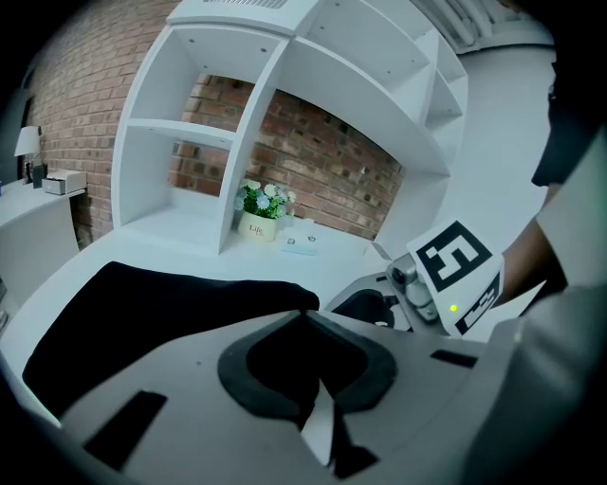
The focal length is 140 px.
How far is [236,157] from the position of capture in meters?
0.232

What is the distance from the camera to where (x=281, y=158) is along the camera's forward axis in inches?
20.28

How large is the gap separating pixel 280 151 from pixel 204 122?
0.315 meters

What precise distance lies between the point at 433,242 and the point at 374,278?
8.5 cm

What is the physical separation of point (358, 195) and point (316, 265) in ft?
1.485

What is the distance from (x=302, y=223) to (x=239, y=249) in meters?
0.248

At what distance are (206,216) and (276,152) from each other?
352 millimetres

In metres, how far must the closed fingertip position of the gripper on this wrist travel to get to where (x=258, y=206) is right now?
0.324

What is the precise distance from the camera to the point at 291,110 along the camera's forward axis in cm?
43.7

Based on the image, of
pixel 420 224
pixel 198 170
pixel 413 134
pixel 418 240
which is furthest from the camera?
pixel 420 224

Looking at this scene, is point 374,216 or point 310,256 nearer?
point 310,256

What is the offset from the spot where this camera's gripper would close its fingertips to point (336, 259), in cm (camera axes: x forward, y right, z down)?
(42.8, 12.3, 1.7)

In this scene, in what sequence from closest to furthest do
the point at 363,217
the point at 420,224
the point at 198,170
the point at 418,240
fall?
the point at 418,240 < the point at 198,170 < the point at 420,224 < the point at 363,217

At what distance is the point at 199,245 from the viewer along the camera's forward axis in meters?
0.290

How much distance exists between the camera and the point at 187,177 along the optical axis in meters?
0.445

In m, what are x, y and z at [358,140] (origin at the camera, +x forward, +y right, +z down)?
(0.546, 0.253, -0.454)

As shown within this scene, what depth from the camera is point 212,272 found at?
25.6 centimetres

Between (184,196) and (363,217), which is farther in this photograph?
(363,217)

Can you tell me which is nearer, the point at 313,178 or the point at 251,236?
the point at 251,236

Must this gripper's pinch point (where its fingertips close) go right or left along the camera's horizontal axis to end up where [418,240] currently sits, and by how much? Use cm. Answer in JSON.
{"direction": "right", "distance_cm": 10.9}

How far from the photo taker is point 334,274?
16.87 inches

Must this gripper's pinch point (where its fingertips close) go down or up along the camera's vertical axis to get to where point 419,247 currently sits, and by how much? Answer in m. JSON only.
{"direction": "up", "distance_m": 0.047}

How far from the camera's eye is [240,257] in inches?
13.17

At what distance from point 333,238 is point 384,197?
397mm

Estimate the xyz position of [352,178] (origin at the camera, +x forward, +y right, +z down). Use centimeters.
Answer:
(62.4, 23.7, -29.4)

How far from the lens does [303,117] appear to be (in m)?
0.460

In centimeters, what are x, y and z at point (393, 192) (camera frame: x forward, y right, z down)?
(71.5, 51.9, -27.5)
